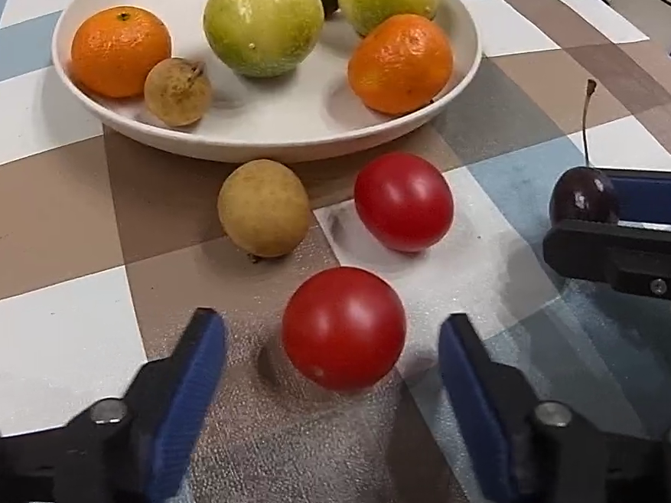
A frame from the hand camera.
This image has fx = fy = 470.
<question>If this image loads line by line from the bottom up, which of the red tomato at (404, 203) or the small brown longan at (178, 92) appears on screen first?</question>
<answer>the red tomato</answer>
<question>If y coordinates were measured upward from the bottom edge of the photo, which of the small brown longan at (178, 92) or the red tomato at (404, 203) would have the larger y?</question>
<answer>the small brown longan</answer>
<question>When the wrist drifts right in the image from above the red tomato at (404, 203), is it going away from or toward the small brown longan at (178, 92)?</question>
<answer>away from</answer>
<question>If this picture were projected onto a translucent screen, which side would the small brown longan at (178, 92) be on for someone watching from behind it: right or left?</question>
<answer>right</answer>
